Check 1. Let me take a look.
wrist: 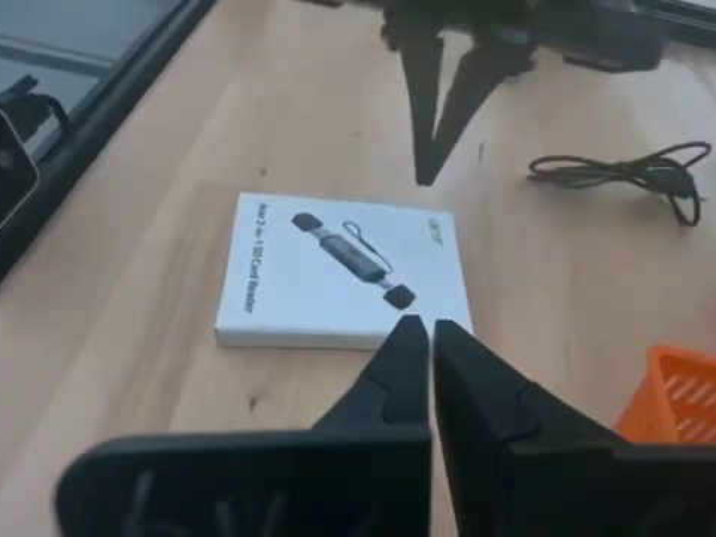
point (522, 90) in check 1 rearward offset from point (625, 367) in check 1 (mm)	167
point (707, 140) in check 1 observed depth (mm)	395
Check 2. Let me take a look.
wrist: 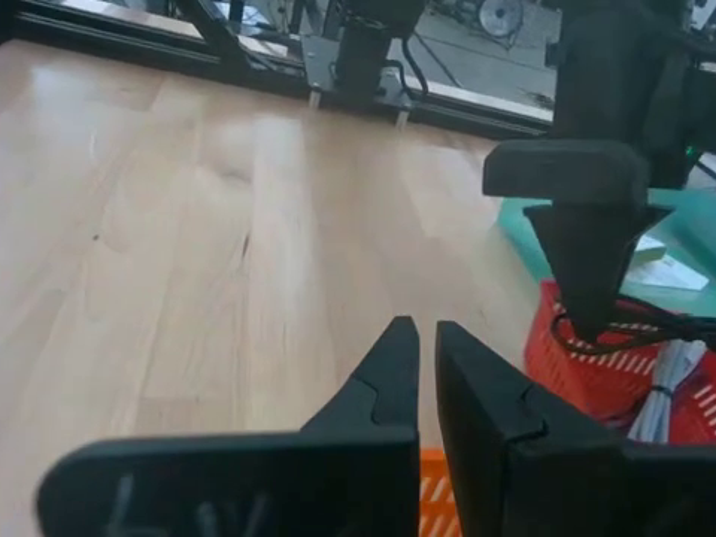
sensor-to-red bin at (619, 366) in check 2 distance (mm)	281
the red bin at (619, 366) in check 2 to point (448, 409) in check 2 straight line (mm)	241
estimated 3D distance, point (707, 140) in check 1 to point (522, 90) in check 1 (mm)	168
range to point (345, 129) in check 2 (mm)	533
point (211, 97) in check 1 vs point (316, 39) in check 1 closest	point (211, 97) in check 1
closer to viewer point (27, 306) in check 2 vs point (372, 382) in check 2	point (372, 382) in check 2
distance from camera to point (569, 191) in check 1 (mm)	325
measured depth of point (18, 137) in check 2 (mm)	368
